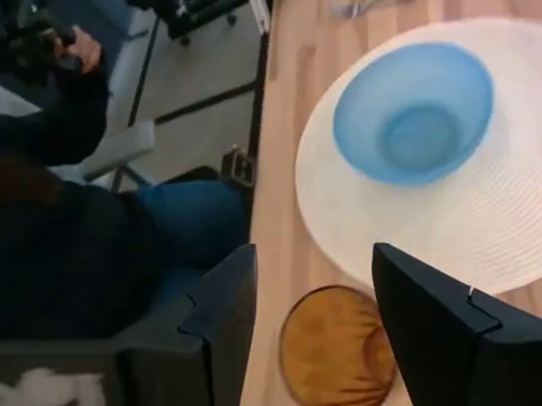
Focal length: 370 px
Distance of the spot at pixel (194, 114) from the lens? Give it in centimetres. 219.6 cm.
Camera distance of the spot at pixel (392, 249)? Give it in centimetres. Roughly 9.9 cm from the viewpoint.
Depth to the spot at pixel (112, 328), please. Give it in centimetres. I'd say 55.8 cm.
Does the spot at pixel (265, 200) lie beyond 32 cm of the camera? Yes.
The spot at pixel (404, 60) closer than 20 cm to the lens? No.
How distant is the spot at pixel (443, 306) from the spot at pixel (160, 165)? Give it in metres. It's about 2.232 m.
